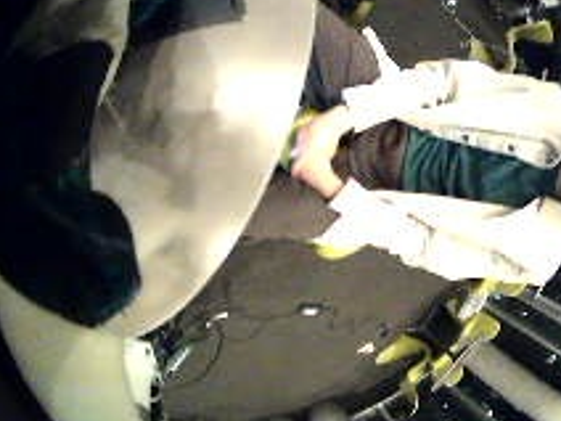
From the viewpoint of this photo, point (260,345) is 1348 mm away.
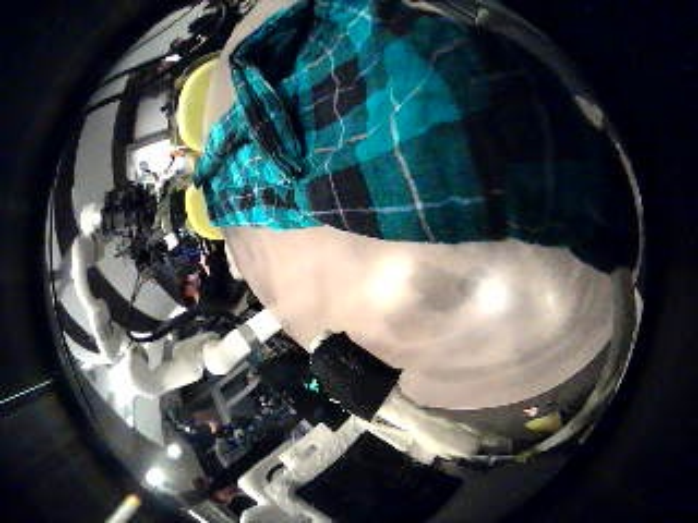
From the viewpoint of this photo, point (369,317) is 185 mm away.
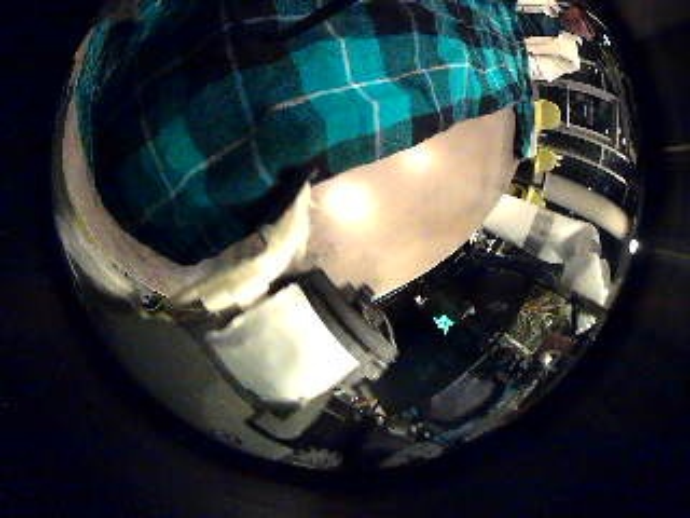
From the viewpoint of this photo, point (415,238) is 120 mm away.
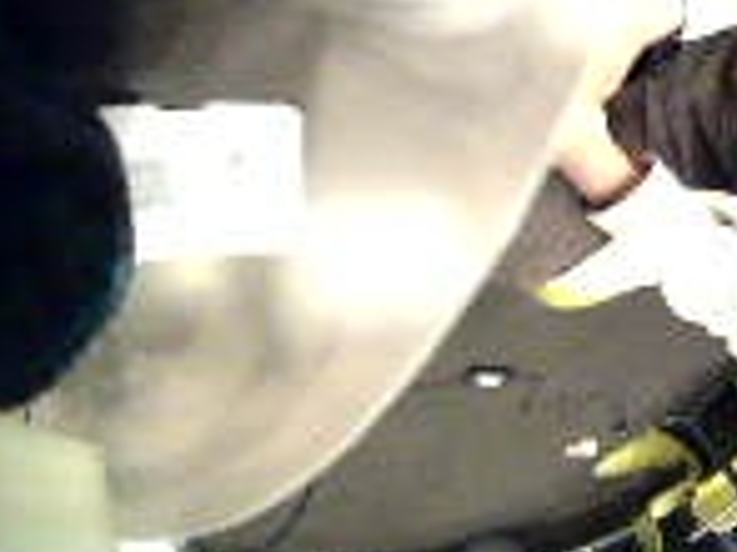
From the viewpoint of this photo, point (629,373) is 1438 mm away.
